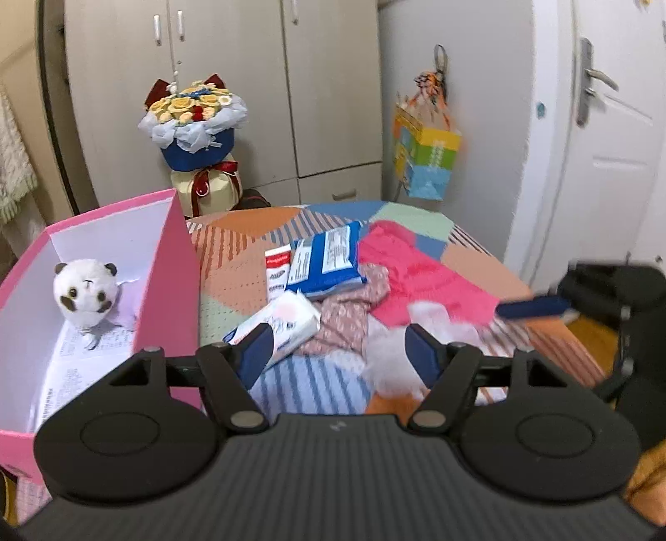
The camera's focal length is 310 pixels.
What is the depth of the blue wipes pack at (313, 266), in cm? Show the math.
Actual size ≈ 7.3 cm
Edge pixels: (289, 274), (357, 254)
Apparent size = sqrt((357 - 289)^2 + (274 - 254)^2) = 71 px
Distance = focal length * actual size / apparent size = 310 * 7.3 / 71 = 31.9 cm
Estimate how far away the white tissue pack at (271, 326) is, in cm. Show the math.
Actual size ≈ 4.6 cm
Edge pixels: (259, 310), (291, 352)
Apparent size = sqrt((291 - 259)^2 + (352 - 310)^2) = 53 px
Distance = focal length * actual size / apparent size = 310 * 4.6 / 53 = 26.9 cm
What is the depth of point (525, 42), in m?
0.435
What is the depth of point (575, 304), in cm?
16.2
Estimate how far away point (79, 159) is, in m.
0.793
